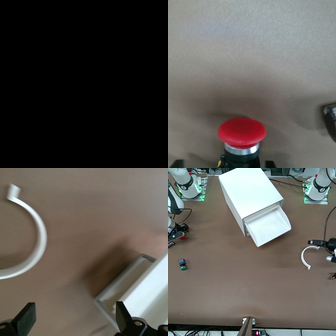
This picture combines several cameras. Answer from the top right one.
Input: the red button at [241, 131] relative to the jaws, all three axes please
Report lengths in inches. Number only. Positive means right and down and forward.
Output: [0.5, -1.7, -1.1]
